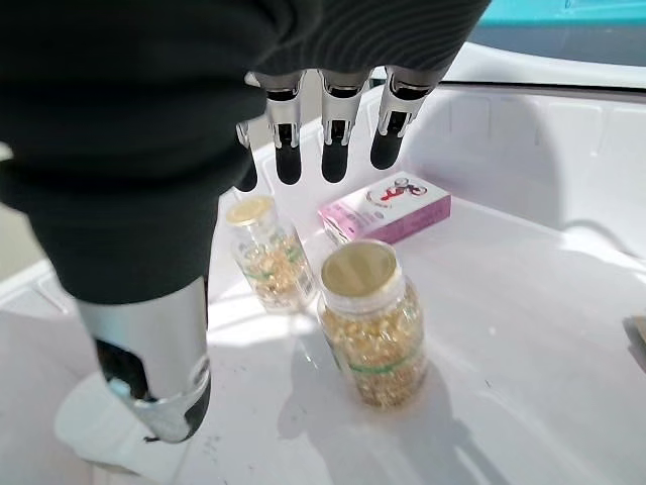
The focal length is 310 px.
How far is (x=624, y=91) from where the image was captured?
0.182 meters

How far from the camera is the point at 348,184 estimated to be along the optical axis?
1.099 feet

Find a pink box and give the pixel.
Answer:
(385,211)

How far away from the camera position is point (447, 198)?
0.947 ft
